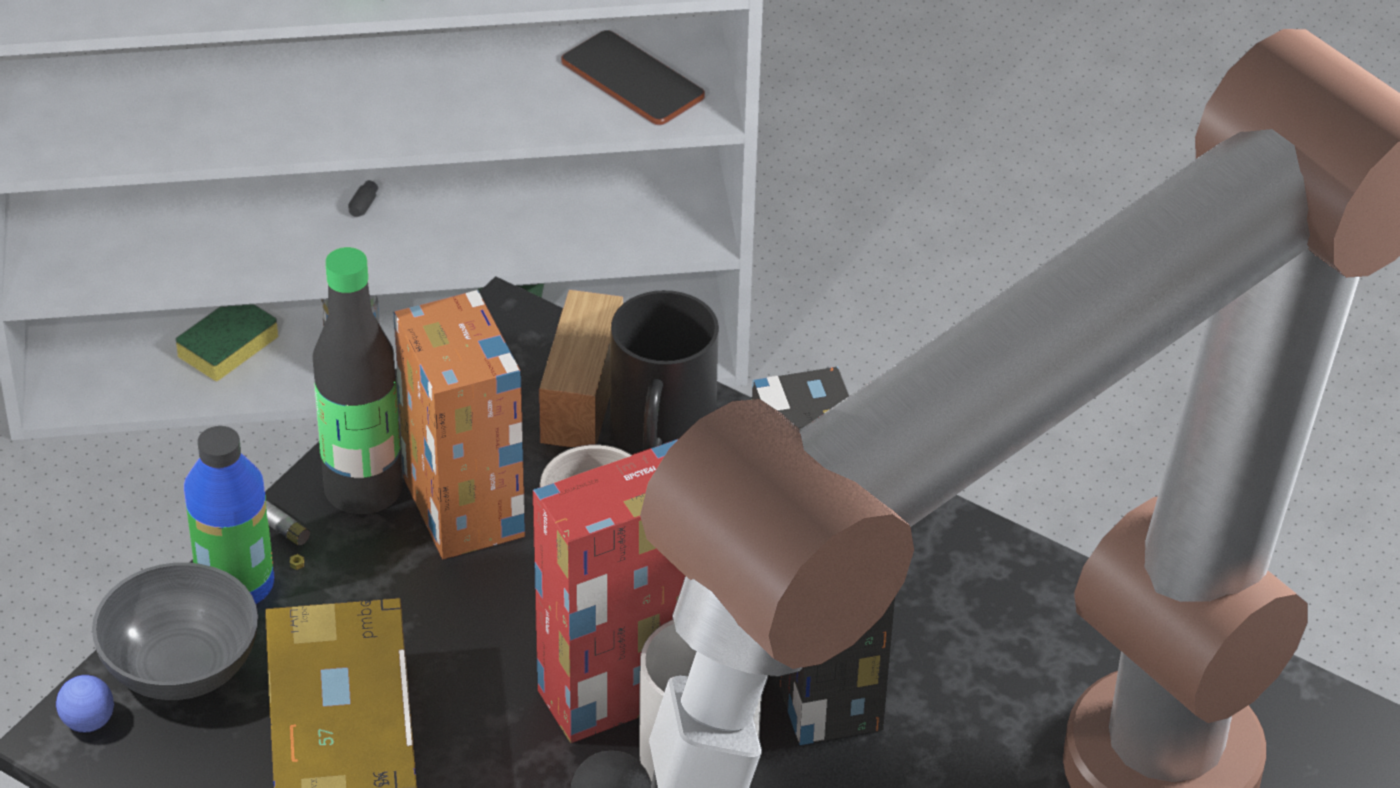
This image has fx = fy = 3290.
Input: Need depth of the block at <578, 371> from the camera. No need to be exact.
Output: The photo places the block at <578, 371> at a depth of 2.5 m.
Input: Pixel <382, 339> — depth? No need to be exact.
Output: Pixel <382, 339> has a depth from the camera of 2.4 m.
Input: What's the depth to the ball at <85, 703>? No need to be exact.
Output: From where the picture was taken, the ball at <85, 703> is about 2.3 m away.
